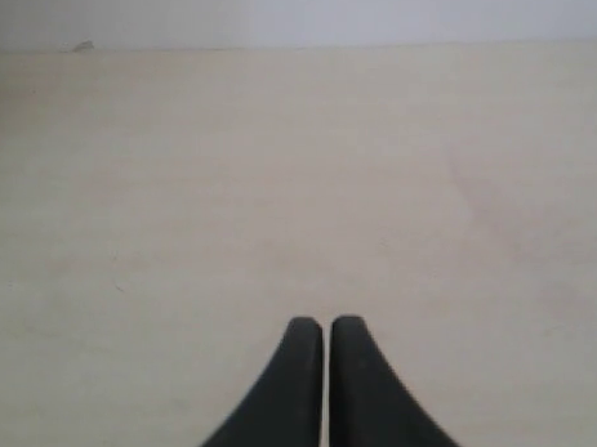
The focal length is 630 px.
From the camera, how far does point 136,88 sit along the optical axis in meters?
0.589

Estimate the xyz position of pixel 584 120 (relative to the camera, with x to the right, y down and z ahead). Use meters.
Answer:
(0.236, -0.085, 0.512)

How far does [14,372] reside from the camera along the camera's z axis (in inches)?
13.16

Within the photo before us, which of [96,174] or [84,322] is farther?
[96,174]

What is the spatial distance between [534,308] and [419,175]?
143mm

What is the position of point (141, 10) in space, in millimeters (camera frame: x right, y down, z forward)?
(-156, -211, 633)

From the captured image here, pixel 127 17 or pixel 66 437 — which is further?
pixel 127 17

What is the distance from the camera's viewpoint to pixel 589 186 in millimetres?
438

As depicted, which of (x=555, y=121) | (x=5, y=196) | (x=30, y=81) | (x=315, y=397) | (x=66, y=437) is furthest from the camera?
(x=30, y=81)

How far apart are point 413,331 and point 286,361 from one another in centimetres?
25.5

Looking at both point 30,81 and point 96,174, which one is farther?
point 30,81

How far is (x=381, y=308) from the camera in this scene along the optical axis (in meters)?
0.356

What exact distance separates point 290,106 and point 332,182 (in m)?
0.124

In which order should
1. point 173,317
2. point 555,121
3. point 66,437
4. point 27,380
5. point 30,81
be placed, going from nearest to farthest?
1. point 66,437
2. point 27,380
3. point 173,317
4. point 555,121
5. point 30,81

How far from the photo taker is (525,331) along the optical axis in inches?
13.28

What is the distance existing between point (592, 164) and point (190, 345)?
12.49 inches

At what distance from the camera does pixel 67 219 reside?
43.5 centimetres

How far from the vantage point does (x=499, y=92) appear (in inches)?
22.02

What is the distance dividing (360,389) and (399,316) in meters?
0.267

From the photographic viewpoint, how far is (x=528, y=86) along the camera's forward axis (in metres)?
0.564

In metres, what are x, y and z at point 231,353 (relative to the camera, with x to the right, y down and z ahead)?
(-0.034, 0.067, 0.336)

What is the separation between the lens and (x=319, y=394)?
92 millimetres

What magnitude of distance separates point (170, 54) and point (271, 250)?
332 mm
